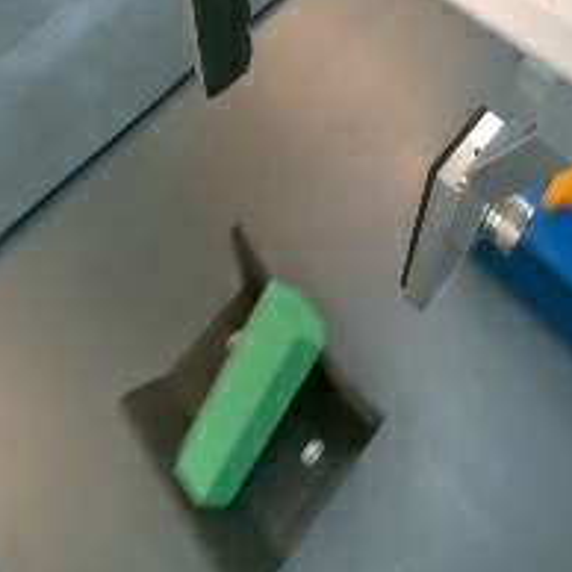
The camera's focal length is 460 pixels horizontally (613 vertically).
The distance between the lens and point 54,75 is 352 millimetres.
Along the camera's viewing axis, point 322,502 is 296 millimetres out.
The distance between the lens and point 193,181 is 372 millimetres.
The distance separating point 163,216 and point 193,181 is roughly 32 millimetres.
